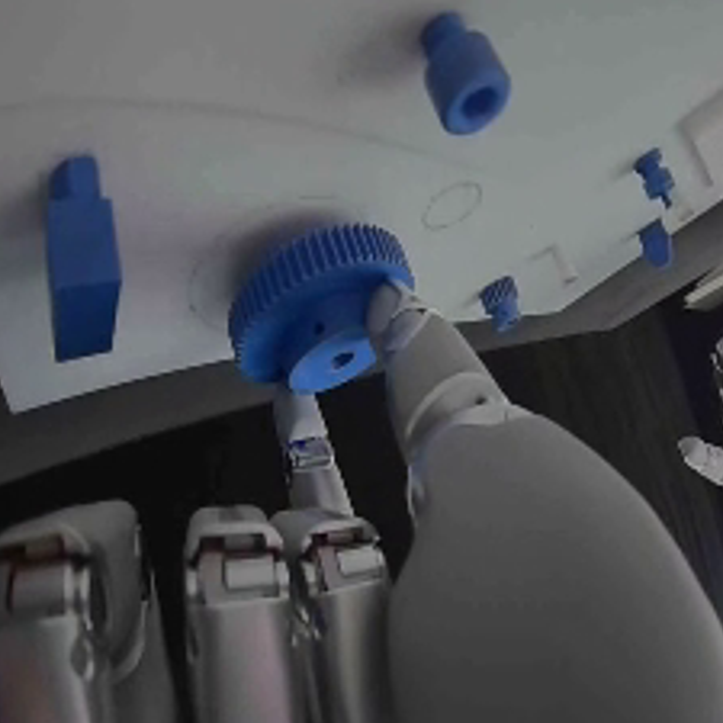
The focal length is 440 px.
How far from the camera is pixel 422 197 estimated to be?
139mm

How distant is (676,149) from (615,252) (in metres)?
0.12

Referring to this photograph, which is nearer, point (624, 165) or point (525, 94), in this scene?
point (525, 94)

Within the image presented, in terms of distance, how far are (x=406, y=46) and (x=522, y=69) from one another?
3.2cm

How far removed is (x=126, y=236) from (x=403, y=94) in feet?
0.22

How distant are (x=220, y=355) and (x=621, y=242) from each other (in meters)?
0.26

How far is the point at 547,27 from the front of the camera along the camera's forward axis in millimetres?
76

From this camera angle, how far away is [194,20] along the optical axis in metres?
0.05

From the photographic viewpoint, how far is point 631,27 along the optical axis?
80 mm

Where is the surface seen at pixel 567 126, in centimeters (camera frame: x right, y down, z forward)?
(6.0, -6.0, 11.8)

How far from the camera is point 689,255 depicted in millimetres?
398

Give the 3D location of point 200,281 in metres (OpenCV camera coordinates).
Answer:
(-0.048, -0.020, 0.127)

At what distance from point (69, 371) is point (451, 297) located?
180 mm

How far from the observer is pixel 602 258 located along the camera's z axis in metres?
0.28

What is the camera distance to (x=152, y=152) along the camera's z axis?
0.08 metres

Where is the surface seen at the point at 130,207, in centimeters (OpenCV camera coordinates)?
(-5.2, -2.9, 9.1)

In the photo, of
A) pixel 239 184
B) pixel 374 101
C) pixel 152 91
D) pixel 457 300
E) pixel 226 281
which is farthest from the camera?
pixel 457 300

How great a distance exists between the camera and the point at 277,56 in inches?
2.48

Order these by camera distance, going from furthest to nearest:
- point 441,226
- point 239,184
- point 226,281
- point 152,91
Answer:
point 441,226 → point 226,281 → point 239,184 → point 152,91

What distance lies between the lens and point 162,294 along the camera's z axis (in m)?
0.12

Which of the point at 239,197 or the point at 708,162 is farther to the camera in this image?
the point at 708,162

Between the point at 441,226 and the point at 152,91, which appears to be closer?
the point at 152,91

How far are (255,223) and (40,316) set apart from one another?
0.203 feet
